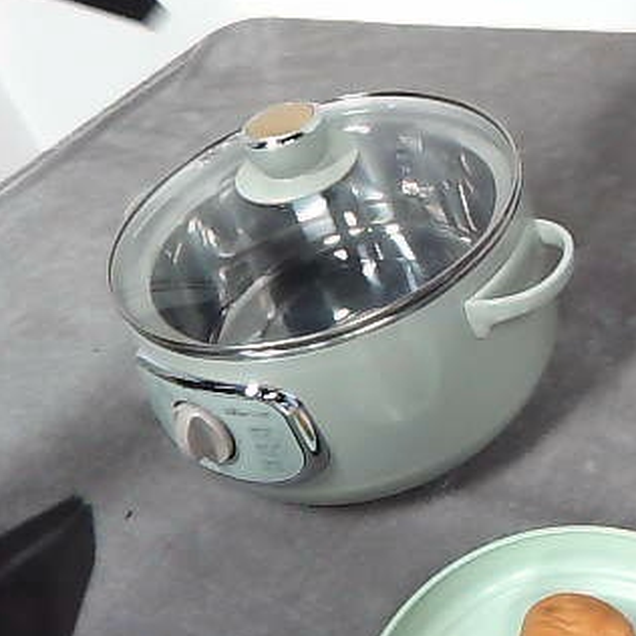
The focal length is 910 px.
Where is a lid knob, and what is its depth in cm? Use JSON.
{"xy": [296, 157], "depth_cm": 48.1}
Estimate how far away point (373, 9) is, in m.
1.04
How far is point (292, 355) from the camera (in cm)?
43.4
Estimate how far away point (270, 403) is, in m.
0.44
